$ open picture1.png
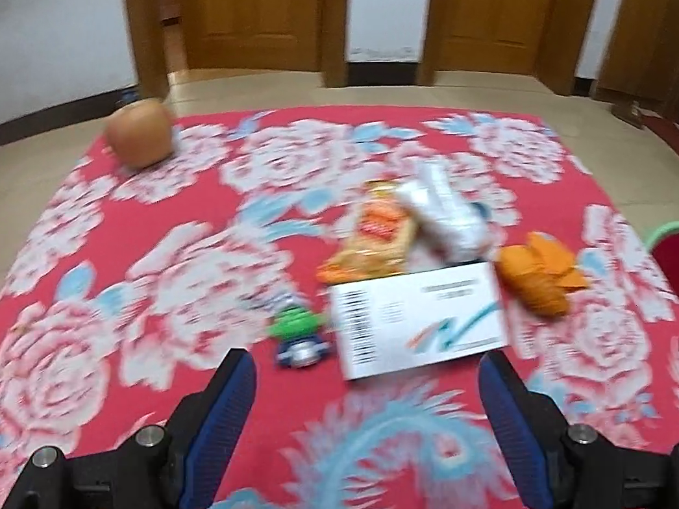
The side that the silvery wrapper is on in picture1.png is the right.
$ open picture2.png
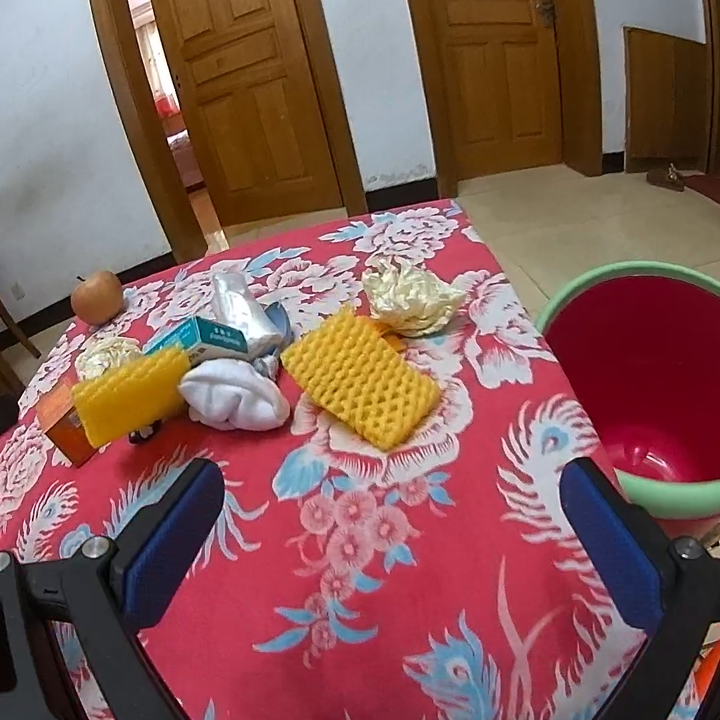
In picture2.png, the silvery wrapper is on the left.
